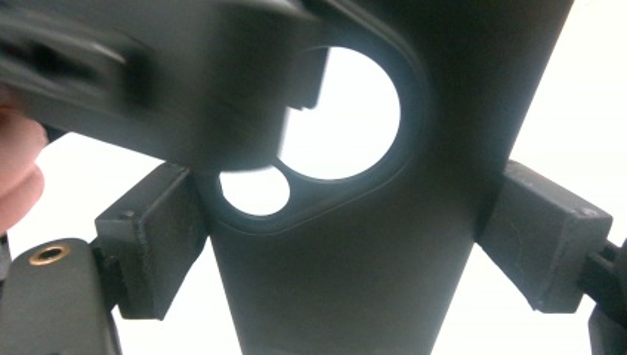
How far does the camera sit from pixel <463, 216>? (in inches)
3.3
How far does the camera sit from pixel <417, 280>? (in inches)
3.7
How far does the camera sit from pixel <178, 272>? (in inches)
3.2
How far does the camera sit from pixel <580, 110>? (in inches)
9.6
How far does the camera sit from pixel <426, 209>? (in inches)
3.3
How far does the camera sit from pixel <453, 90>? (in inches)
2.5
